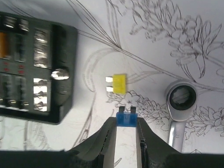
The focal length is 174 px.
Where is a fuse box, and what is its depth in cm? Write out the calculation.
Pixel: (25, 66)
Edges: (24, 119), (32, 18)
Size in the image = √((32 - 24)² + (119 - 18)²) = 101 px
Real size ≈ 8.4 cm
Depth = focal length × real size / size in the image = 174 × 8.4 / 101 = 14.5 cm
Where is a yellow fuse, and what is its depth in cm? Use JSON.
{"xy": [117, 83], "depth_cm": 17.3}
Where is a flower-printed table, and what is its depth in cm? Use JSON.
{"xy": [215, 33], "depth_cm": 15.8}
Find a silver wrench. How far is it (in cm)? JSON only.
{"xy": [182, 97], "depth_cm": 17.7}
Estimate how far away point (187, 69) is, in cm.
17.0
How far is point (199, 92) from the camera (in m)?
0.178
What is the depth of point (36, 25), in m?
0.132
